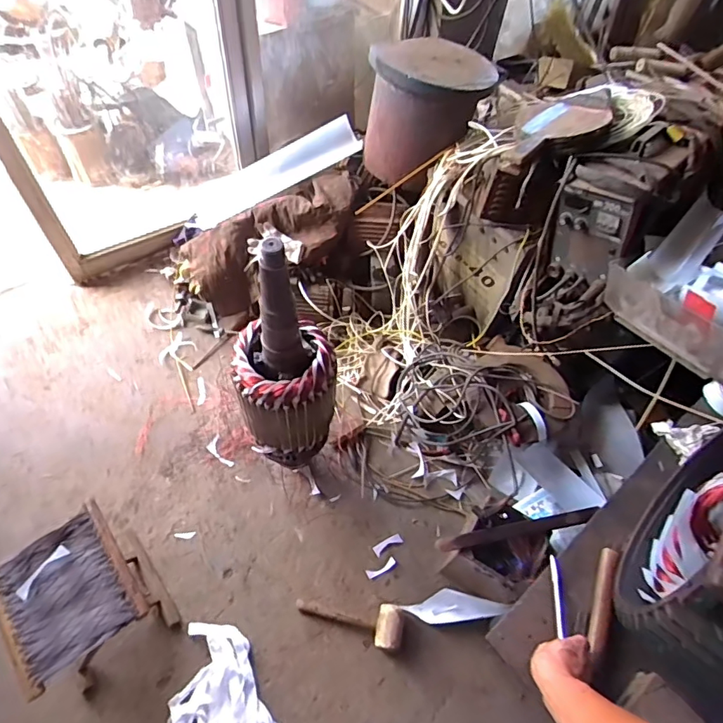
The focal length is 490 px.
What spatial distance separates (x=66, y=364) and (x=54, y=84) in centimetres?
127.5

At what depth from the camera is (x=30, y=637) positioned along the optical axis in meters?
1.045

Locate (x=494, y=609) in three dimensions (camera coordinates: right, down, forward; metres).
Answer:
(0.345, 0.644, 1.283)

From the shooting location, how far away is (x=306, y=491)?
4.902ft

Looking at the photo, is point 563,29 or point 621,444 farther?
point 563,29

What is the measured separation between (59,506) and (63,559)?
0.382 meters

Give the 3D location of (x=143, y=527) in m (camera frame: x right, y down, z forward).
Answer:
(-0.625, 0.478, 1.419)

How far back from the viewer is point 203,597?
4.376 ft

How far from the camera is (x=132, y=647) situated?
49.97 inches

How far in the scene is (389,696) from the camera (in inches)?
48.40

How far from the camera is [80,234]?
71.00 inches

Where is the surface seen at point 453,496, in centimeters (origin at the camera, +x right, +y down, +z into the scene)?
(27.5, 40.7, 148.5)

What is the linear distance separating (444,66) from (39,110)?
1.714 m

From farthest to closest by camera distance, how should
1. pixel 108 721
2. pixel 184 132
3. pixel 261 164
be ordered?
pixel 184 132
pixel 261 164
pixel 108 721

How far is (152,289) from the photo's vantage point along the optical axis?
6.200 ft

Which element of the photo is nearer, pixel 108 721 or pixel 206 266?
pixel 108 721

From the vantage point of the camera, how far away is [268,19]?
167.3 centimetres

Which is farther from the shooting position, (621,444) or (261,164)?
(261,164)

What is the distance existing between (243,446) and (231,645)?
54.4 cm

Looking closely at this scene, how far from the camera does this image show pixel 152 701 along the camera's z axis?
1225 millimetres

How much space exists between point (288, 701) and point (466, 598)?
514 mm

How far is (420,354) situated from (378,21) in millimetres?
1434

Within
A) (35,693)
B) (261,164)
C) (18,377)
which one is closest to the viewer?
(35,693)
